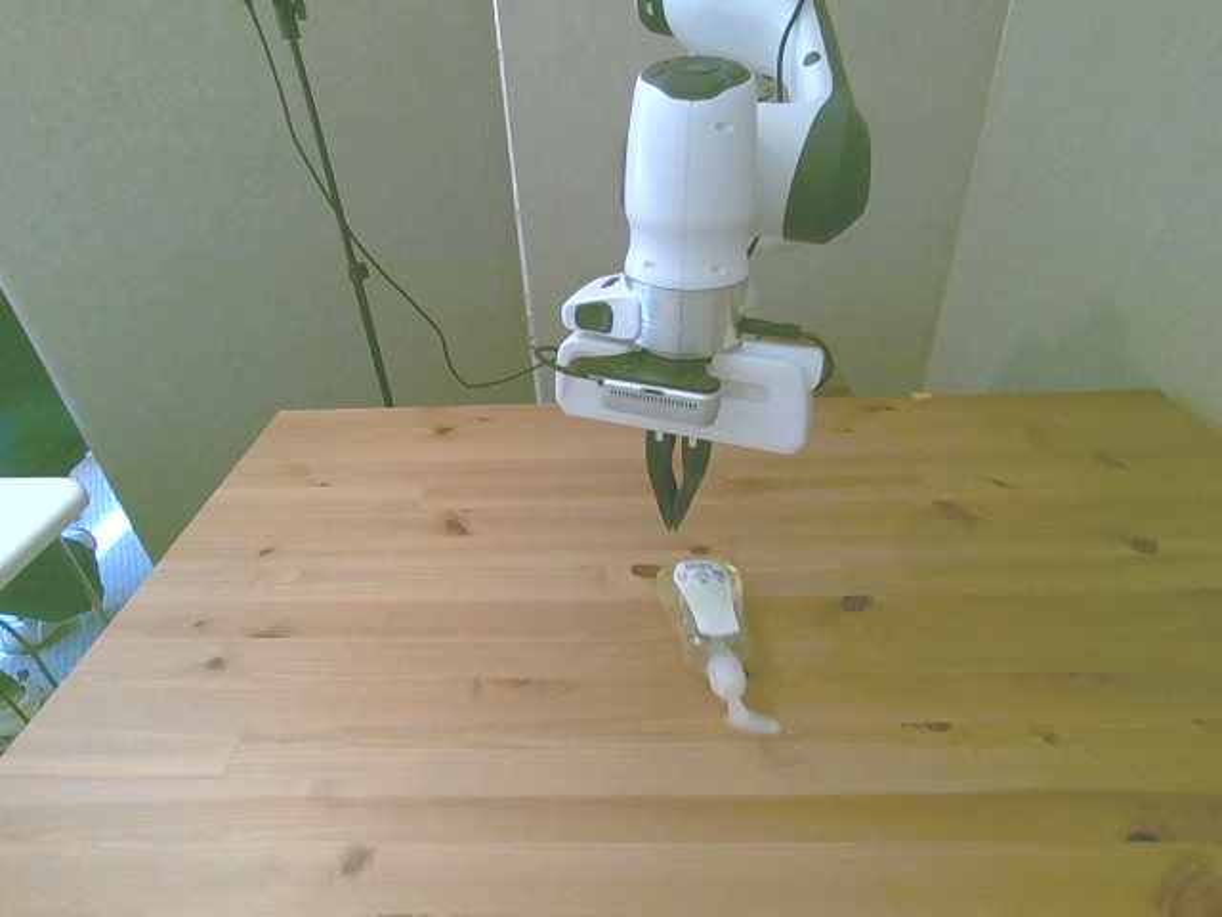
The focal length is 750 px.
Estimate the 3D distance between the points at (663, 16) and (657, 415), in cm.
51.1
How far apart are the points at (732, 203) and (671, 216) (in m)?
0.040
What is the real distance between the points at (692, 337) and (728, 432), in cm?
8.7
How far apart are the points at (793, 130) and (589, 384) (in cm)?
23.3
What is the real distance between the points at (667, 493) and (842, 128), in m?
0.299
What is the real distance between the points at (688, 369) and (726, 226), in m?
0.111
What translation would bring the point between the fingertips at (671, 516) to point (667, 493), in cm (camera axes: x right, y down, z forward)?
-0.5, -2.1, -2.4
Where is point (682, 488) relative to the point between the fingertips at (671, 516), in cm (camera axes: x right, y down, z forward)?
0.7, -2.6, -3.2
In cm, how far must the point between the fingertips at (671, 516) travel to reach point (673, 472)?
5.3
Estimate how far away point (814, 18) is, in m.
0.605
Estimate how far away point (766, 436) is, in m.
0.554
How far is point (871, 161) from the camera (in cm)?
53.3
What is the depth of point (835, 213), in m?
0.537
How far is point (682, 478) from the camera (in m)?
0.609
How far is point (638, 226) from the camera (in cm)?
49.6
